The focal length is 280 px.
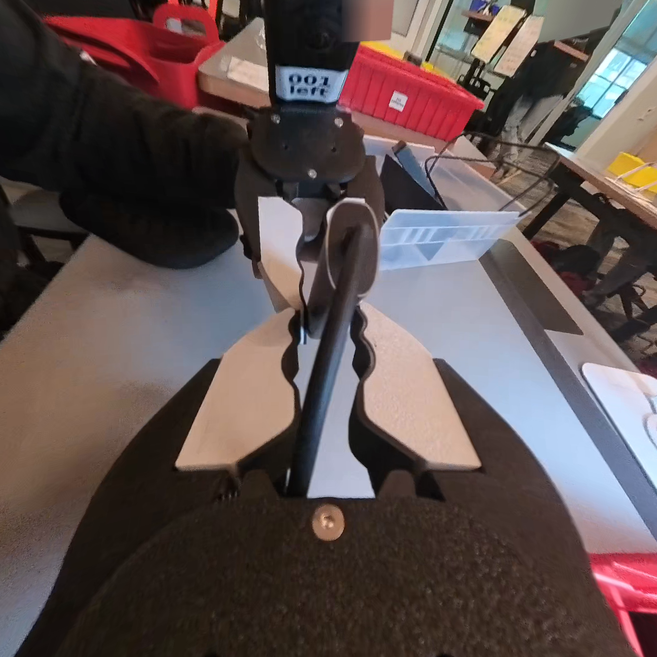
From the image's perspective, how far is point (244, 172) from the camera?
169 millimetres

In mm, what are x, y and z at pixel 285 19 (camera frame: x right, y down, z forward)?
(-18, -129, 115)

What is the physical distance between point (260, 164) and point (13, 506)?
24.3 cm

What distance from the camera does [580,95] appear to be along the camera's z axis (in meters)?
4.14

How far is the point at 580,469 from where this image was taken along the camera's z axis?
28.0 cm

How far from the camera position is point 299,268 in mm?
165

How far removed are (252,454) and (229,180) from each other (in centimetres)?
27.8

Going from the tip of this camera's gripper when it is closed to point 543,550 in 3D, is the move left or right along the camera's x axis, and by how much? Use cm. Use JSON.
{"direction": "right", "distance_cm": 3.9}

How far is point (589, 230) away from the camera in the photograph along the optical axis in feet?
11.00

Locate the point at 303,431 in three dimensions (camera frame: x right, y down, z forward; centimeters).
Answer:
(-0.7, 2.9, 7.8)

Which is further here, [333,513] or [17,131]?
[17,131]

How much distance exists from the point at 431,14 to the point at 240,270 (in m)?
6.63

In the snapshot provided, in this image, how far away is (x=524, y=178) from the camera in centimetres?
409.6

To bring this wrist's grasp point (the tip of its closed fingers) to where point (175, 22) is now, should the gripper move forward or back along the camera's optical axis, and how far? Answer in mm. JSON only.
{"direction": "forward", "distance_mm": 684}

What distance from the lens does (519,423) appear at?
0.30 metres

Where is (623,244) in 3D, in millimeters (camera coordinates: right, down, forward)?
(3192, -904, 2977)

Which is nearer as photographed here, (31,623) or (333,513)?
(333,513)

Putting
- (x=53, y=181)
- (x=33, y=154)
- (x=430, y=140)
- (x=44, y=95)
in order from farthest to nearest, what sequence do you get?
(x=430, y=140), (x=53, y=181), (x=33, y=154), (x=44, y=95)

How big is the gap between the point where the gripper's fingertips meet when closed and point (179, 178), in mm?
254

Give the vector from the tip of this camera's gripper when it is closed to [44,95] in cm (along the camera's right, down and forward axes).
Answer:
(-24.7, -19.5, 9.6)

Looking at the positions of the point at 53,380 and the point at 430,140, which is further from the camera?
the point at 430,140

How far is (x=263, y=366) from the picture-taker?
91mm

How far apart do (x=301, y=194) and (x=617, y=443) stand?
43.5cm

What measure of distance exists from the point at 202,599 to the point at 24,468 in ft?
0.70

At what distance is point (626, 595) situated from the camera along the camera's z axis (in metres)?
0.18

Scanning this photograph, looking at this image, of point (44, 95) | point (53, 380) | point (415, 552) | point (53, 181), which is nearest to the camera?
point (415, 552)

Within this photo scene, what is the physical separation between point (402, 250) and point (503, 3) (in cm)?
536.3
